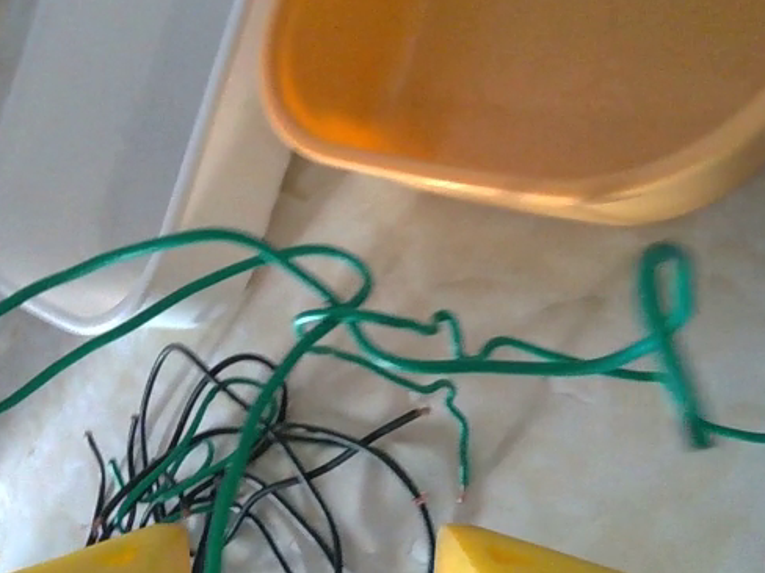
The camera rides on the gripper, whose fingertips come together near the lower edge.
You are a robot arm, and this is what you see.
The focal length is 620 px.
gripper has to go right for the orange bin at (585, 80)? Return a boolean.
true

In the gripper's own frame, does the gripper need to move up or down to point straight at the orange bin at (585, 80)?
To aim directly at the orange bin at (585, 80), the end effector must shift, in its own frame, up.

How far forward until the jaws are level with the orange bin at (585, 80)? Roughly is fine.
The gripper's remaining advance to be level with the orange bin at (585, 80) is 15cm.

